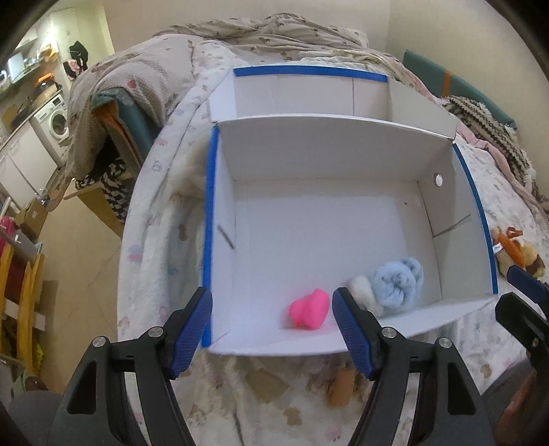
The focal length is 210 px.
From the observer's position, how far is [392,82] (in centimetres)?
32.0

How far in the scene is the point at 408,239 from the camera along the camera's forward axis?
280mm

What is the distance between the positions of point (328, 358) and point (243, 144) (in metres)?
0.278

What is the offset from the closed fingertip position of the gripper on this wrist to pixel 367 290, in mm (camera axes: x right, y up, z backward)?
(112, -32, -94)

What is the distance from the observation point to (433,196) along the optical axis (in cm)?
27.4

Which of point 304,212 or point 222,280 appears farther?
point 304,212

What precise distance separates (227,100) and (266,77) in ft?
0.392

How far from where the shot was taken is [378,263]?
0.881 feet

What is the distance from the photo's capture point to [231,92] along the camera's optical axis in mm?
321

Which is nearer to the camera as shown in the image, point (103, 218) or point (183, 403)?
point (183, 403)

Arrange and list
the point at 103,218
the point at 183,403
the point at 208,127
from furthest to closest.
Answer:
the point at 103,218 > the point at 208,127 > the point at 183,403

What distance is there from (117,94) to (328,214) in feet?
1.579

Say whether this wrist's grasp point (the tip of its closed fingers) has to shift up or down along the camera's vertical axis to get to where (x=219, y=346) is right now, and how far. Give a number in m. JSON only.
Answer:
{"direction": "down", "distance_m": 0.054}

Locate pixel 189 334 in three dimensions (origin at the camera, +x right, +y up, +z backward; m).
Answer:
(-0.036, -0.044, -0.079)

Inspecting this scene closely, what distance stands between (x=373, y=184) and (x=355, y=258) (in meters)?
0.131

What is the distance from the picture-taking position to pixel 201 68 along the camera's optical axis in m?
0.605

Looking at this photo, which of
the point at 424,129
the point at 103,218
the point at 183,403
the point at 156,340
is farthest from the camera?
the point at 103,218

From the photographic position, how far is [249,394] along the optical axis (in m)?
0.194

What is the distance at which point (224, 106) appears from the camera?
27.0cm

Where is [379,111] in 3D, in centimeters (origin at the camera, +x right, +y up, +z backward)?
(24.0, 27.4, -37.3)

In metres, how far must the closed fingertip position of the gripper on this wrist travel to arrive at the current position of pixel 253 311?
0.140

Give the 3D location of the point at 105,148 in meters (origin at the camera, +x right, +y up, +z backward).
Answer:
(-0.507, 0.259, -0.454)

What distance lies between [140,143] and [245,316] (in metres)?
0.452

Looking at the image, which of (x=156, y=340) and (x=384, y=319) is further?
(x=384, y=319)

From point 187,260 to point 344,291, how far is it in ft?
0.801

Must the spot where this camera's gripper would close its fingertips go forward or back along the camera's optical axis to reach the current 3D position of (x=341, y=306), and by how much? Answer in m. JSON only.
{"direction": "back", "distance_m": 0.030}

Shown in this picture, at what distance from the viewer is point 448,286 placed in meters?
0.236
